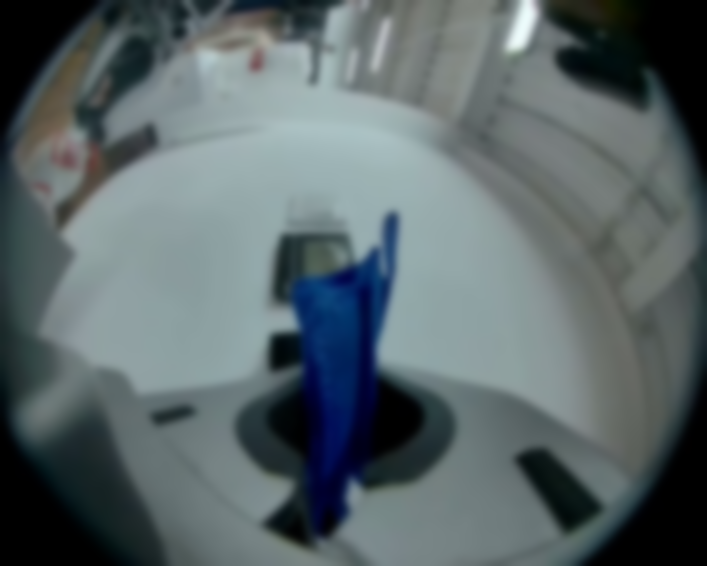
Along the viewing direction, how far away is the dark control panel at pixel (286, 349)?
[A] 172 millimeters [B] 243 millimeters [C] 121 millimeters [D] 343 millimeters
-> C
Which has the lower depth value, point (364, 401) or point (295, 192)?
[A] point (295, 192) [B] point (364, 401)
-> B
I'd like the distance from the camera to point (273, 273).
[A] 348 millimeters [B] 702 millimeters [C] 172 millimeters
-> C
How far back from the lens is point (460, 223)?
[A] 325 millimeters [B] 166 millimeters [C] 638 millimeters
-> A
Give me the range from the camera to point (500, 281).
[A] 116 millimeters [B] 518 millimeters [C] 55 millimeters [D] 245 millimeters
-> D
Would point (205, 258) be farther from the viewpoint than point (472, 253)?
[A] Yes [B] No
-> B
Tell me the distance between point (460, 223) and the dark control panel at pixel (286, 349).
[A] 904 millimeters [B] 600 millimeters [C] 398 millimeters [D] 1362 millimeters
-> C
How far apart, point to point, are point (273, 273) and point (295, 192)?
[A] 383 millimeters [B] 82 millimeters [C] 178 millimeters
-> C
